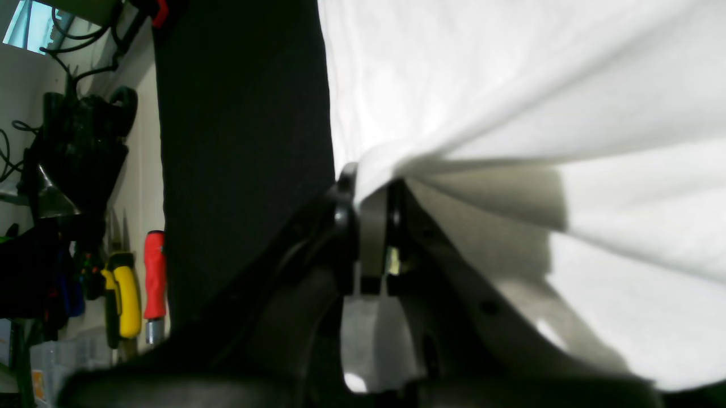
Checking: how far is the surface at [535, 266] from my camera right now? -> That's 10.7 cm.
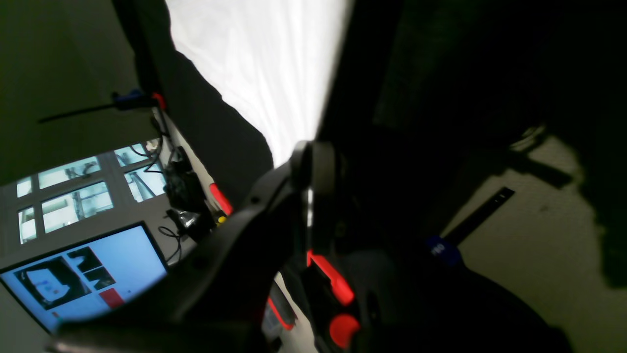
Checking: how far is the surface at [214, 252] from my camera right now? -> That's 6.5 cm.
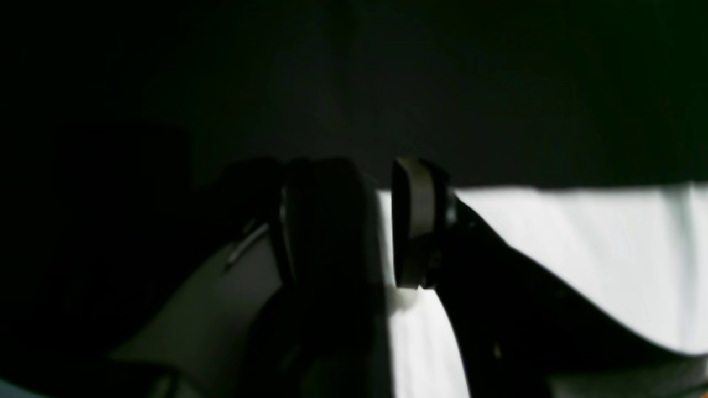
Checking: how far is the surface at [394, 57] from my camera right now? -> That's 16.5 cm.
